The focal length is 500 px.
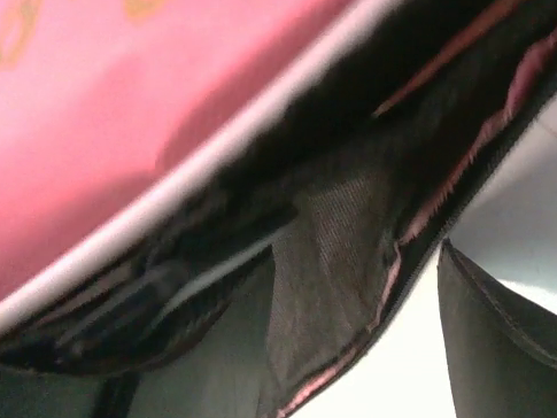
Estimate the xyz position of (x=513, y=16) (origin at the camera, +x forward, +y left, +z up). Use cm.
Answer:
(10.0, -5.1, 4.2)

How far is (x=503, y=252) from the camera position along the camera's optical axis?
5.07 inches

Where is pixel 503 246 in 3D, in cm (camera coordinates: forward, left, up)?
(12.8, -6.2, -1.0)

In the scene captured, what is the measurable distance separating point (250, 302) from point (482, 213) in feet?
0.218

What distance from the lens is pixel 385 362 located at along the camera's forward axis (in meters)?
0.189

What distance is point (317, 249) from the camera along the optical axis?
15.5 centimetres

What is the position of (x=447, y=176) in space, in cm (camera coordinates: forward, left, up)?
(12.7, -4.5, 0.9)

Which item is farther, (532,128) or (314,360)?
(314,360)

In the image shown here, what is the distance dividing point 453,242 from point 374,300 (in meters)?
0.033

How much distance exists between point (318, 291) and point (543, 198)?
0.078m

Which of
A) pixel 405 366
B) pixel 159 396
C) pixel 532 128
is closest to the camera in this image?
pixel 159 396

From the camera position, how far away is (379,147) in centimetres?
13.0

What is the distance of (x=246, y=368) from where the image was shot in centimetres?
11.0

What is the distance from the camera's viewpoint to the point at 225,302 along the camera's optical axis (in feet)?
0.333

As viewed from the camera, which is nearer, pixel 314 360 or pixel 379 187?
pixel 379 187

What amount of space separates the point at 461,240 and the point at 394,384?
0.080 meters

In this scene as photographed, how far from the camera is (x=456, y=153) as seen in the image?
0.122 m

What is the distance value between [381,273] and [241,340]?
0.060m

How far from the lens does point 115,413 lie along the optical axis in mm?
55

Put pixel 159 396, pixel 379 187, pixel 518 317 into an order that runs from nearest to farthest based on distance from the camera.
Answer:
1. pixel 159 396
2. pixel 518 317
3. pixel 379 187

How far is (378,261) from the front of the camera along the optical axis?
0.487 ft

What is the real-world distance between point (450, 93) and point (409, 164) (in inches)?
0.89

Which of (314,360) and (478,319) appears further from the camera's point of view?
(314,360)
